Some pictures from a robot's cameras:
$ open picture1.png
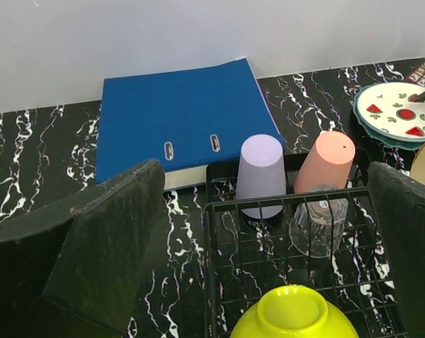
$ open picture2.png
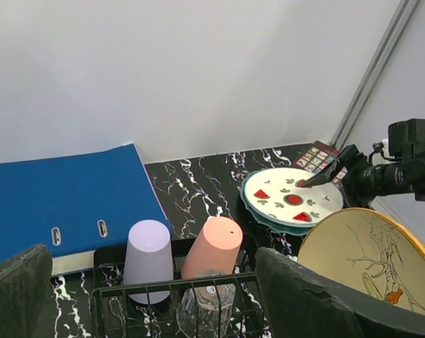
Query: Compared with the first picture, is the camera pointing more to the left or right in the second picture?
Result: Right.
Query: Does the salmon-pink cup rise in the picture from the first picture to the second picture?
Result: No.
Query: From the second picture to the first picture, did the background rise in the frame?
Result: Yes.
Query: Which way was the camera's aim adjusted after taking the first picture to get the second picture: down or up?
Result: Up.
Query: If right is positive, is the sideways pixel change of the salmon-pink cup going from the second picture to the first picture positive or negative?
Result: Positive.
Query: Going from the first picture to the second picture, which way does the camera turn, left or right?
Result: Right.
